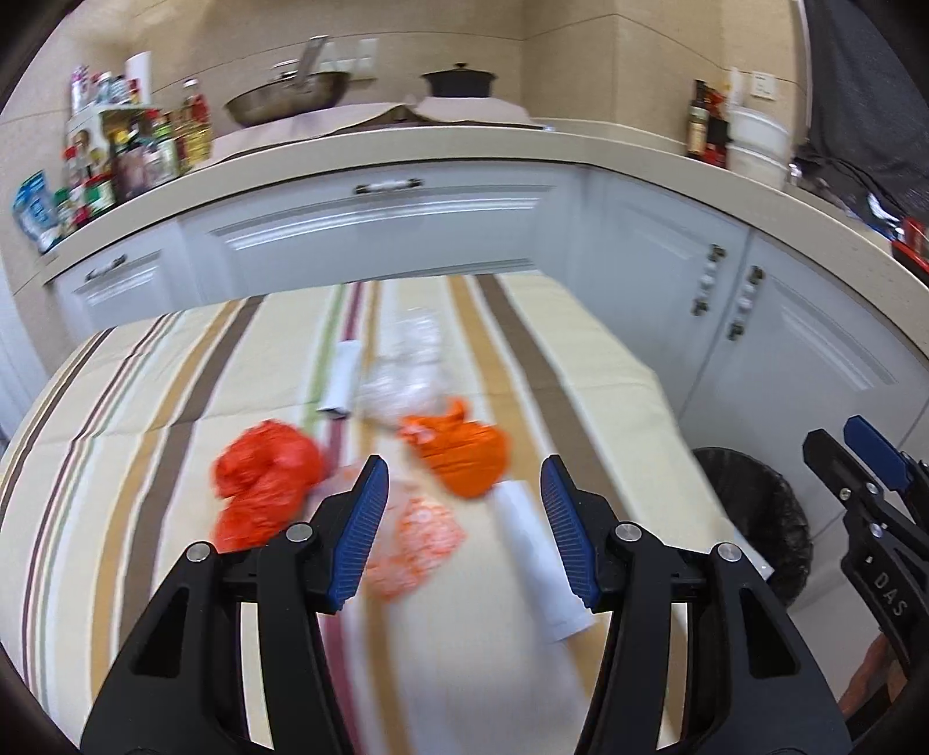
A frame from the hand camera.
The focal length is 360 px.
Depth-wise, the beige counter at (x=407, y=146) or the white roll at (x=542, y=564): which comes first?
The white roll
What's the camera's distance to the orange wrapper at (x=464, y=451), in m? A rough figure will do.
0.17 m
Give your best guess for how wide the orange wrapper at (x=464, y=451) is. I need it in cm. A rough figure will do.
5 cm
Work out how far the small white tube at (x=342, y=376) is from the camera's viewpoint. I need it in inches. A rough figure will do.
10 in
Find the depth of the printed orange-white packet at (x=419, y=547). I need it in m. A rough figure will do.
0.16 m
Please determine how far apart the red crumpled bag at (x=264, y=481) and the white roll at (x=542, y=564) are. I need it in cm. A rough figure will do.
14 cm
